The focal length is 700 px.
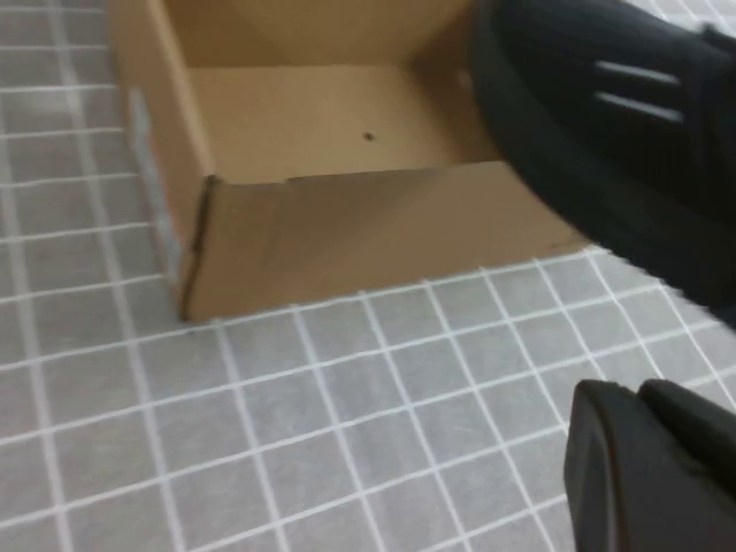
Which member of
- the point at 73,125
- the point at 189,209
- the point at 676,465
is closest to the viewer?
the point at 676,465

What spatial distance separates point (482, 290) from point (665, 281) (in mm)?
273

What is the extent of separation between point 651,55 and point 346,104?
0.345 metres

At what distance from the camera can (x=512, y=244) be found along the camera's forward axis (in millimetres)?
465

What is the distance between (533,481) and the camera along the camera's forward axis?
16.28 inches

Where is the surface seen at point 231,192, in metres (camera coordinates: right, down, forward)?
(-0.058, -0.044, 0.307)

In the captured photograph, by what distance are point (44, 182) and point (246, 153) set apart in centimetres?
12.9

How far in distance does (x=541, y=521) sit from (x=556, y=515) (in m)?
0.011

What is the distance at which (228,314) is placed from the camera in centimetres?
40.5

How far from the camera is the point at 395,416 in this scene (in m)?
0.410

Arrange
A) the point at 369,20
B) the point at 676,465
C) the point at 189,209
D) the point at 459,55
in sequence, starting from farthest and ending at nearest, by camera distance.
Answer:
the point at 459,55, the point at 369,20, the point at 189,209, the point at 676,465

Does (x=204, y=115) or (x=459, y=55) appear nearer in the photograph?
(x=204, y=115)

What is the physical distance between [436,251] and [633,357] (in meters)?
0.168

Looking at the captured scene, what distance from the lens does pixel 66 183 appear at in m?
0.432

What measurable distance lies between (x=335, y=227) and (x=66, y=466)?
17.7 centimetres

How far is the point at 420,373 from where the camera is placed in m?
0.431

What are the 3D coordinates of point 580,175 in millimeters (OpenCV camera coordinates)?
(66, -36, 214)

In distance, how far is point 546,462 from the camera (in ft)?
1.387

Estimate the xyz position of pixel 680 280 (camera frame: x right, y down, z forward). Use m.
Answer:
(0.092, -0.003, 0.204)

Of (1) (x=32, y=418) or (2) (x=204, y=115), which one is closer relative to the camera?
(1) (x=32, y=418)

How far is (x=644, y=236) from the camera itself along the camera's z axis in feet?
0.668

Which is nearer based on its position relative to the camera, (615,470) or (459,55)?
(615,470)

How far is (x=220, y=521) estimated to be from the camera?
0.351 meters
